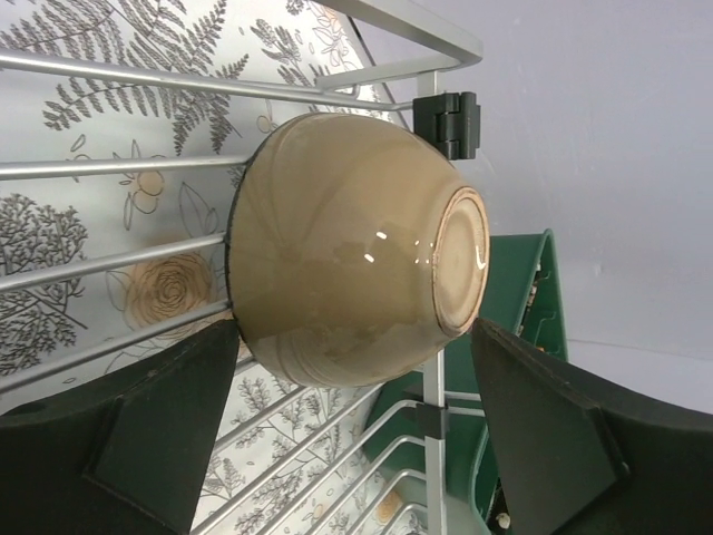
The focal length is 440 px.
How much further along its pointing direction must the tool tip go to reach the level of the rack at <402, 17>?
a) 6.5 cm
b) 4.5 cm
a)
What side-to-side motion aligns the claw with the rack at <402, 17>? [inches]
Right: 0.6 in
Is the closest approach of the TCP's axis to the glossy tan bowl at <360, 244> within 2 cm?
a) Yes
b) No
b)
